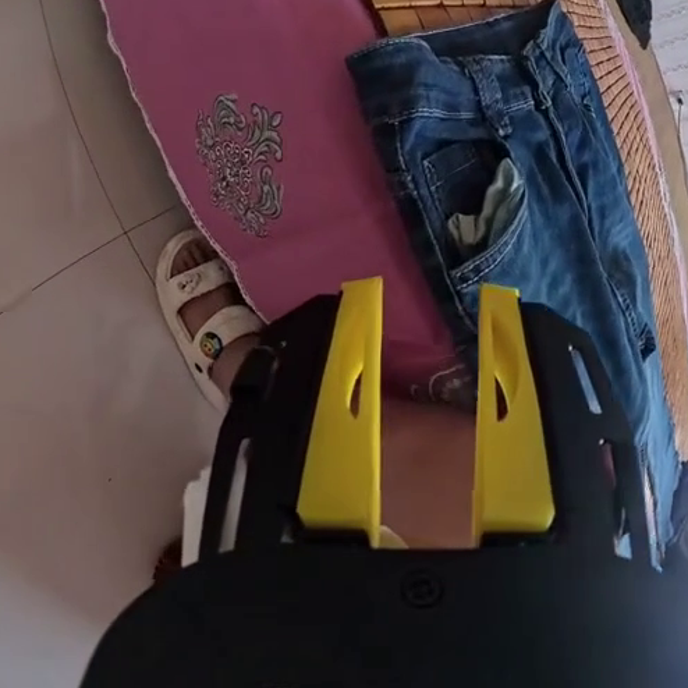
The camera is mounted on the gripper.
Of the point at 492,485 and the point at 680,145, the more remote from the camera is the point at 680,145.
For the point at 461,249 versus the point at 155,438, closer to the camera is the point at 461,249.
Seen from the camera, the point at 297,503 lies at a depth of 7.0 centimetres.
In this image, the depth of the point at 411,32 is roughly 21.1 centimetres.
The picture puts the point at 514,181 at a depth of 22.3 centimetres.
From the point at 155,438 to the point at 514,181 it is 69.3 centimetres.
